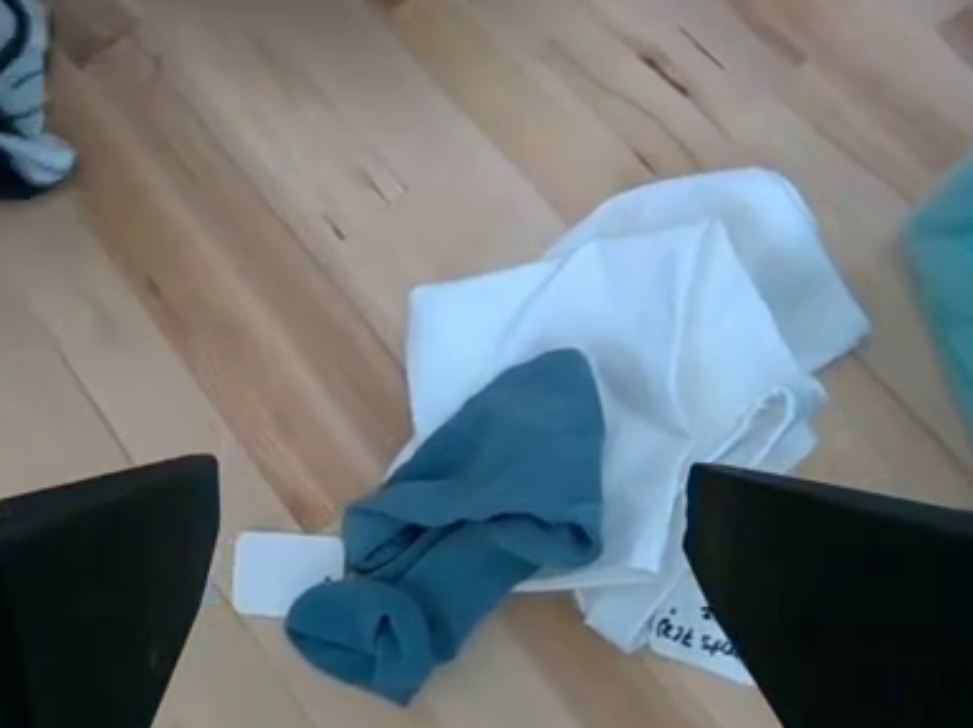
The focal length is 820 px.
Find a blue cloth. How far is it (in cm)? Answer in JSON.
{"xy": [466, 516], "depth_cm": 28.1}
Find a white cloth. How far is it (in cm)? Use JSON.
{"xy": [676, 339], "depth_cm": 29.9}
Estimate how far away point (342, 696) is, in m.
0.340
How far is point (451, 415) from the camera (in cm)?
32.0
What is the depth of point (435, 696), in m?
0.334
